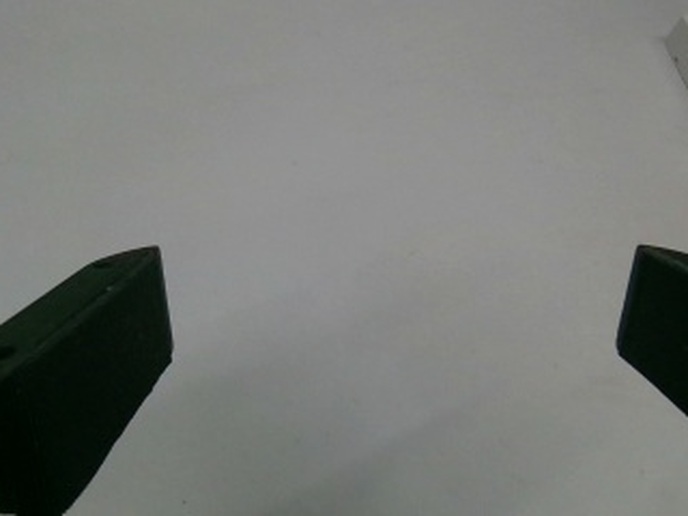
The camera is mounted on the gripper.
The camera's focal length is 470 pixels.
**Question:** Could you check if the spot at [562, 54] is closer to the camera than 80 centimetres?
(1) No
(2) Yes
**Answer:** 2

**Question:** Could you check if the spot at [84, 220] is closer to the camera than 45 centimetres?
(1) No
(2) Yes
**Answer:** 2

**Question:** Could you check if the spot at [575, 76] is closer to the camera than 20 centimetres?
(1) No
(2) Yes
**Answer:** 1

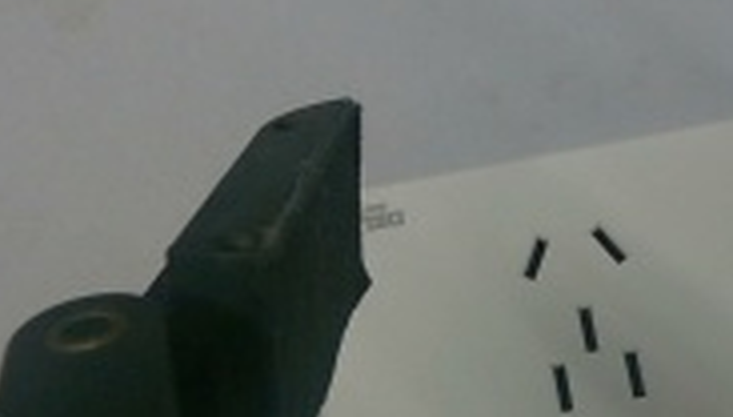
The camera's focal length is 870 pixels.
**Question:** Could you check if the spot at [462, 150] is closer to the camera than 9 centimetres?
(1) Yes
(2) No
**Answer:** 2

**Question:** Could you check if the spot at [582, 298] is closer to the camera than 30 centimetres?
(1) Yes
(2) No
**Answer:** 1

**Question:** Could you check if the spot at [238, 242] is closer to the camera than 20 centimetres?
(1) Yes
(2) No
**Answer:** 1

